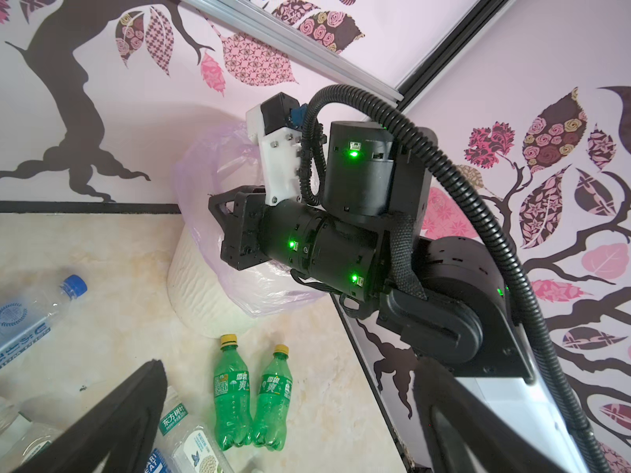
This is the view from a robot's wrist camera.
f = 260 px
I'd like the distance from the camera to the bin seen at 191,283. 41.7cm
quick check: the bin seen at 191,283 left or right of the tool tip left
